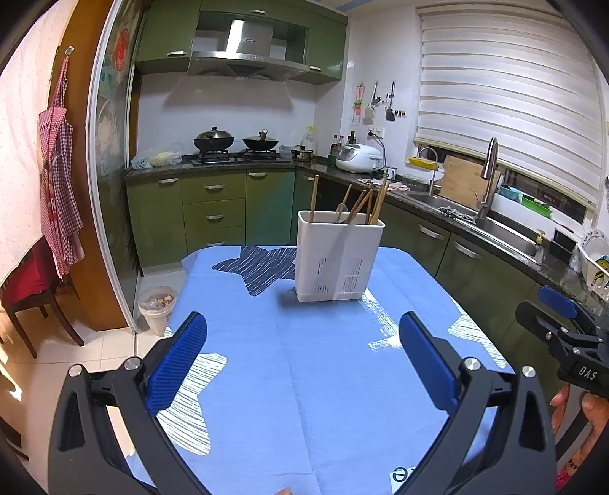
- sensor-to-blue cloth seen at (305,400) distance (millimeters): 252
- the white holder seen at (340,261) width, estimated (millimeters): 140
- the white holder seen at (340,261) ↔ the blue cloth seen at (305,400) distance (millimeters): 232
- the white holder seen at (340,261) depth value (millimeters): 398
